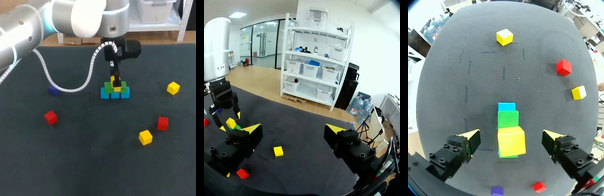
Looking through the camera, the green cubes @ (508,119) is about 12 centimeters away.
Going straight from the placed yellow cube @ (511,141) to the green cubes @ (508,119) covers 4 centimeters.
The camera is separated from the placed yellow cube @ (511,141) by 9 centimeters.
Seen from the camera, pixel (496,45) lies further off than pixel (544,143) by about 10 centimeters.
